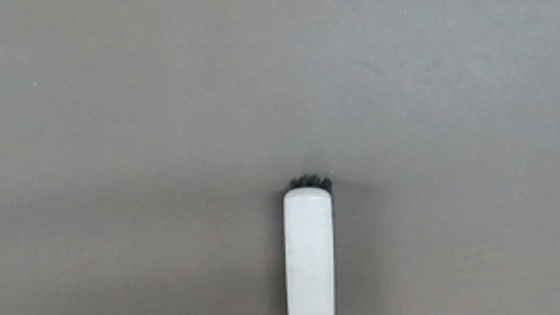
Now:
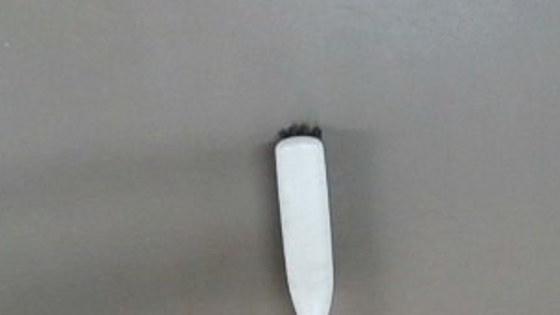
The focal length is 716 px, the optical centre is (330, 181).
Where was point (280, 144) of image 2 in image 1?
[290, 194]
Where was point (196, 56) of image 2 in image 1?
[214, 103]
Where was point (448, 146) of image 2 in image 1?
[456, 204]
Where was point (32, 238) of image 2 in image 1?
[44, 270]
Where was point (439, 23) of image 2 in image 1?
[452, 83]
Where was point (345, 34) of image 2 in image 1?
[360, 89]
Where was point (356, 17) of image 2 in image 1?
[371, 74]
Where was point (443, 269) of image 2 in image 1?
out of view
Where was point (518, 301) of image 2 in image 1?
out of view
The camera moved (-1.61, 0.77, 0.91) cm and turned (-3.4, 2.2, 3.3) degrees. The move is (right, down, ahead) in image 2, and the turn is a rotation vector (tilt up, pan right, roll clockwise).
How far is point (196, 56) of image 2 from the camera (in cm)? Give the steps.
In image 1: (214, 103)
Lens distortion: small
With the camera's turn undone = (214, 103) rotated by (3.4, -2.2, -3.3) degrees = (179, 67)
Shift in x = 179 - 196 = -17 px
Pixels from centre = 179 - 330 = -151 px
Depth = (focal length × move right - pixels from centre × move ahead) / shift = (716 × (-1.61) - (-151) × 0.91) / (-17) = (-1152.76 - (-137.41)) / (-17) = -1015.35 / (-17) = 59.7 cm
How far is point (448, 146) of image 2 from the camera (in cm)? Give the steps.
In image 1: (456, 204)
Lens distortion: small
With the camera's turn undone = (456, 204) rotated by (3.4, -2.2, -3.3) degrees = (428, 155)
Shift in x = 428 - 448 = -20 px
Pixels from centre = 428 - 330 = 98 px
Depth = (focal length × move right - pixels from centre × move ahead) / shift = (716 × (-1.61) - 98 × 0.91) / (-20) = (-1152.76 - 89.18) / (-20) = -1241.94 / (-20) = 62.1 cm
